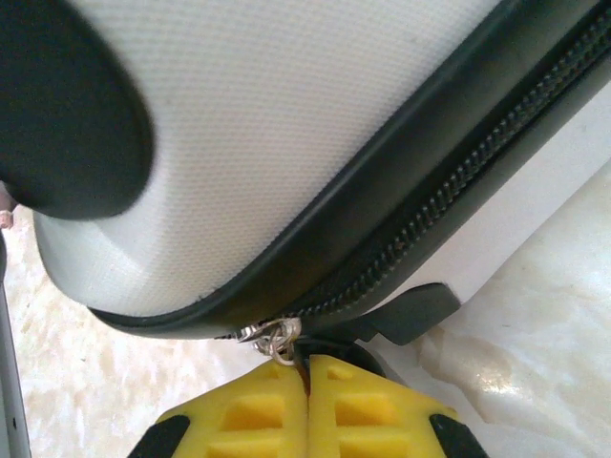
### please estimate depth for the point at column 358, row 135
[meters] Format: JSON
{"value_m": 0.055}

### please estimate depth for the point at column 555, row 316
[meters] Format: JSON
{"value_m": 0.152}

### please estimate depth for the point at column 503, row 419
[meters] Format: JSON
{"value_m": 0.149}

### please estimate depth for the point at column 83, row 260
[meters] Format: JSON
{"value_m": 0.064}

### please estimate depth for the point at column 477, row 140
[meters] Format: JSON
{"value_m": 0.062}

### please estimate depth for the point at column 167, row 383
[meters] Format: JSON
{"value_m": 0.246}

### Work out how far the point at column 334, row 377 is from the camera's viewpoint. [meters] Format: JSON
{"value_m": 0.081}

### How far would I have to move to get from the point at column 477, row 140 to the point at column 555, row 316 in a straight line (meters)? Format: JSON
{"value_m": 0.127}

